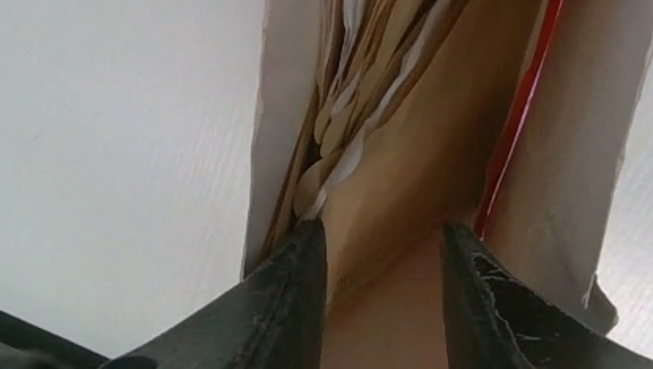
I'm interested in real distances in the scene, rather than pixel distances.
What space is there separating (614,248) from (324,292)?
0.511 feet

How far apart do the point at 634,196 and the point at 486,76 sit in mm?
78

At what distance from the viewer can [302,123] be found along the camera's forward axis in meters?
0.136

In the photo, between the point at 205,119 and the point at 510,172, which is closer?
the point at 510,172

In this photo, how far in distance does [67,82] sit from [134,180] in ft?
0.150

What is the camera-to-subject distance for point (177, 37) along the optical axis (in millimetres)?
252

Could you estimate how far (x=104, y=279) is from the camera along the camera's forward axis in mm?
305

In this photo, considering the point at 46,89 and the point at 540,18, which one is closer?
the point at 540,18

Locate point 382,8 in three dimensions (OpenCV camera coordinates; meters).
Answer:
(0.012, -0.036, 0.138)

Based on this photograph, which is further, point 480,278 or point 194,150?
point 194,150

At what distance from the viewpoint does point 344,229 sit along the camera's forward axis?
0.166m

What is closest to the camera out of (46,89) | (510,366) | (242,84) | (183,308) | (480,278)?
(510,366)

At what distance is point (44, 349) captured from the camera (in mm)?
331

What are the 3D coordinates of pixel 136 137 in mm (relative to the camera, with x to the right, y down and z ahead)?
(-74, -19, 273)

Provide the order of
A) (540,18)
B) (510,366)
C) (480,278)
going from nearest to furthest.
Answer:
(510,366) → (480,278) → (540,18)

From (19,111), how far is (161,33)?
72 millimetres

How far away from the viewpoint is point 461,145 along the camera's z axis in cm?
21.1

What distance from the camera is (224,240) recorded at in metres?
0.282

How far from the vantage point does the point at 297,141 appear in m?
0.136

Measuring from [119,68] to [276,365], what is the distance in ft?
0.672

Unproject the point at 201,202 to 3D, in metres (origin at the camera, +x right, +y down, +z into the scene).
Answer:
(-0.049, 0.007, 0.277)

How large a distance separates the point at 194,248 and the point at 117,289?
45 mm

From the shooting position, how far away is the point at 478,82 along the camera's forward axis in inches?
7.94
